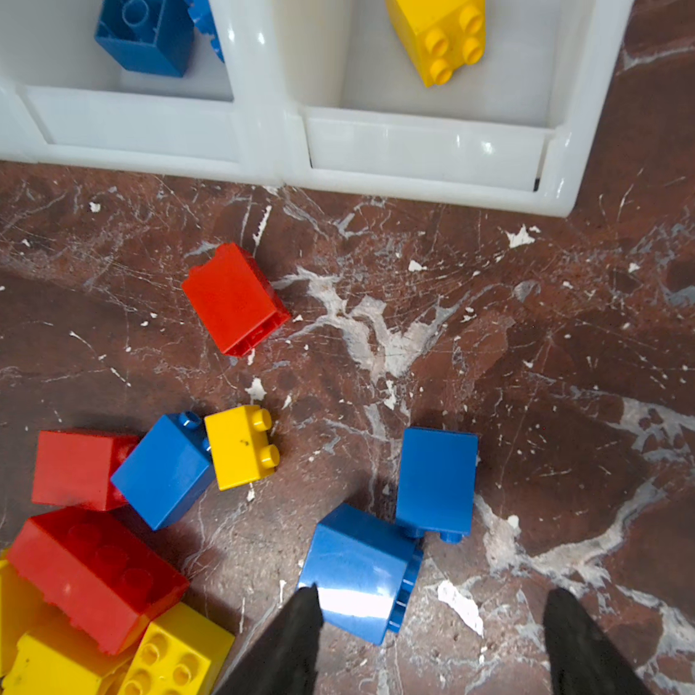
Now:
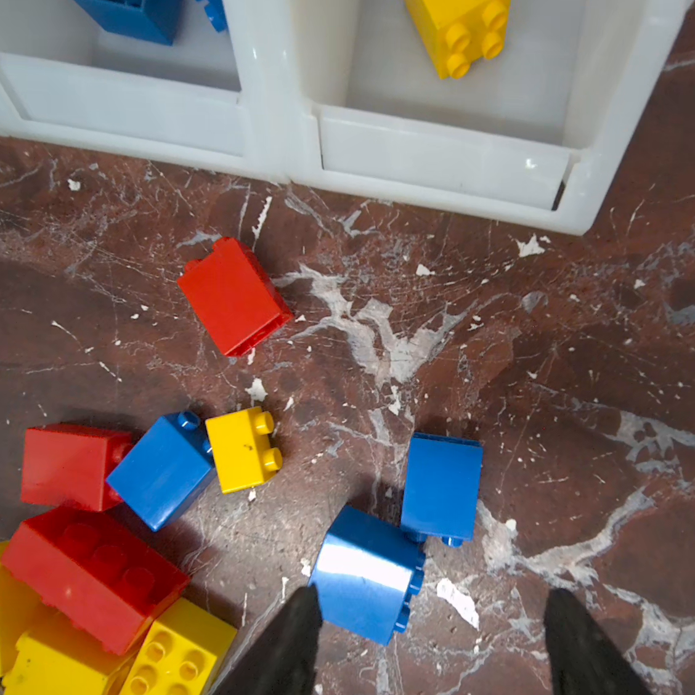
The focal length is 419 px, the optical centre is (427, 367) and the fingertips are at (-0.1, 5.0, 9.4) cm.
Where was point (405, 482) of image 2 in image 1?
[400, 477]
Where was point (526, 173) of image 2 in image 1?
[503, 154]
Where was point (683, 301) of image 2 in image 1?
[681, 282]
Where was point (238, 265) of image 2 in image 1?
[236, 267]
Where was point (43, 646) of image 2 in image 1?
[42, 645]
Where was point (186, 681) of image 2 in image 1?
[179, 686]
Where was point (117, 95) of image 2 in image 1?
[128, 115]
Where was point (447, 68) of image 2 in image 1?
[431, 75]
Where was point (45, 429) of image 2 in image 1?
[57, 431]
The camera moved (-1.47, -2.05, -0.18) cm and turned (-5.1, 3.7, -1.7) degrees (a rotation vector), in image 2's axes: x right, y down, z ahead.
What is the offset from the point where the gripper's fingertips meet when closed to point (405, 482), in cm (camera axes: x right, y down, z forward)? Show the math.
In image 1: (400, 477)
Lens distortion: small
Without the rotation = (400, 477) rotated by (5.1, -3.7, 1.7) degrees = (371, 437)
Parallax in y = 437 − 482 = -45 px
Pixels from centre = 437 − 367 = 70 px
Depth = (focal length × move down − pixels from centre × move ahead) ÷ parallax = (419 × (-2.05) − 70 × (-0.18)) ÷ (-45) = (-858.95 − (-12.6)) ÷ (-45) = -846.35 ÷ (-45) = 18.8 cm
Right of the camera ≈ -1.0 cm
Down from the camera ≈ 4.8 cm
From the fingertips = (right, down, depth) − fingertips = (-1.0, 4.8, 18.8) − (-0.1, 5.0, 9.4) = (-0.9, -0.2, 9.4) cm
Would the fingertips close on that exact spot? no
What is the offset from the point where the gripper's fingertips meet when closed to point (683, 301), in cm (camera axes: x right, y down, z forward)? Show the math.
In image 1: (681, 282)
Lens distortion: small
Without the rotation = (681, 282) rotated by (5.1, -3.7, 1.7) degrees = (653, 253)
Parallax in y = 253 − 301 = -48 px
Pixels from centre = 253 − 367 = -114 px
Depth = (focal length × move down − pixels from centre × move ahead) ÷ parallax = (419 × (-2.05) − (-114) × (-0.18)) ÷ (-48) = (-858.95 − 20.52) ÷ (-48) = -879.47 ÷ (-48) = 18.3 cm
Right of the camera ≈ 11.3 cm
Down from the camera ≈ -2.7 cm
From the fingertips = (right, down, depth) − fingertips = (11.3, -2.7, 18.3) − (-0.1, 5.0, 9.4) = (11.4, -7.7, 8.9) cm
Would the fingertips close on that exact spot? no
